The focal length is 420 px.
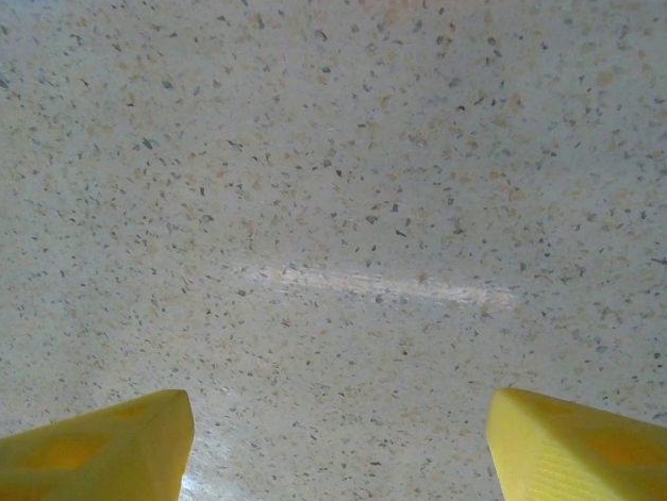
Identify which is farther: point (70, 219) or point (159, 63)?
point (70, 219)

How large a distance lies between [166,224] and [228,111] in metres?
0.061

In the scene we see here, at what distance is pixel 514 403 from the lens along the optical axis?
0.263 ft

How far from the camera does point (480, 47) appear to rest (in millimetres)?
127

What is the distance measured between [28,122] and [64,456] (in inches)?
6.75

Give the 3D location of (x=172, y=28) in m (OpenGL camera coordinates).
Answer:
(-0.058, 0.080, -0.150)

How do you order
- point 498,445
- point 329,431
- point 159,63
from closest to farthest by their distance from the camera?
point 498,445
point 159,63
point 329,431

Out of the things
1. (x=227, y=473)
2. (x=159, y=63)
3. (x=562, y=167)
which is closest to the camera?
(x=562, y=167)

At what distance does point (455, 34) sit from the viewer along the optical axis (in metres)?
0.127

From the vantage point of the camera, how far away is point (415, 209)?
0.152m

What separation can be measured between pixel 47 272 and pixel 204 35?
0.156 meters

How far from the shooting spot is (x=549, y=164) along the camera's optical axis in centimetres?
13.4

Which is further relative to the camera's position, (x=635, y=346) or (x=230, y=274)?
(x=230, y=274)

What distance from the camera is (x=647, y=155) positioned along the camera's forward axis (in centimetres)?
12.6

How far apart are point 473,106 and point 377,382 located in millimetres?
122

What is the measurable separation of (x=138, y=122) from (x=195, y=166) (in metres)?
0.029

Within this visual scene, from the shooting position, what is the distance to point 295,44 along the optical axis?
141 mm

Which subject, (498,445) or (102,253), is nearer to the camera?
(498,445)

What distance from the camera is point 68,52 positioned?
16.5 cm

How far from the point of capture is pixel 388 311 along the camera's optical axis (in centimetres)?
17.2

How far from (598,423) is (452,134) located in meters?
0.097

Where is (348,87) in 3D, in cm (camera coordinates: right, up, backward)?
(0.5, 5.5, -14.2)

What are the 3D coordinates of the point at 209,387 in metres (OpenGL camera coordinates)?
(-0.066, -0.073, -0.220)
